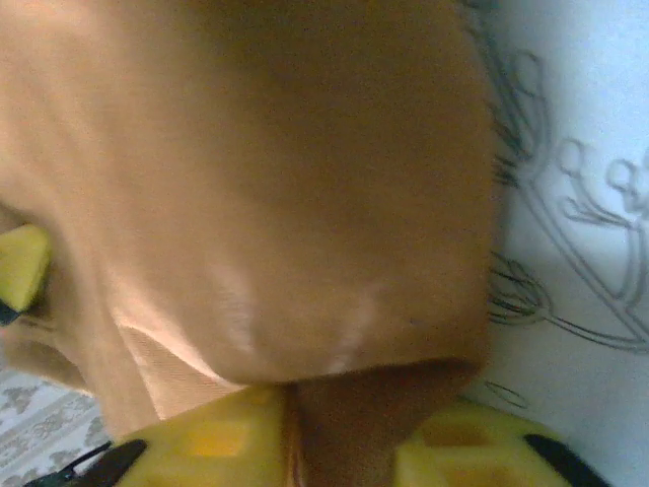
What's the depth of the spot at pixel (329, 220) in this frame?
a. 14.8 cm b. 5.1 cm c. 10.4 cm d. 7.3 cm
d
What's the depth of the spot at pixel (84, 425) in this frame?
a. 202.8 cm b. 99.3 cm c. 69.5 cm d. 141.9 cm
c
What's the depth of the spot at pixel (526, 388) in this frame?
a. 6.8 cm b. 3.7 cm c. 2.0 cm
a
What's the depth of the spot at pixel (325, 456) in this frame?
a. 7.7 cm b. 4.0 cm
a
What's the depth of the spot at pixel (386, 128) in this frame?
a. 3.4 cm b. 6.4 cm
b
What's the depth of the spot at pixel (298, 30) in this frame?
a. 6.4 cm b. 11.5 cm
a
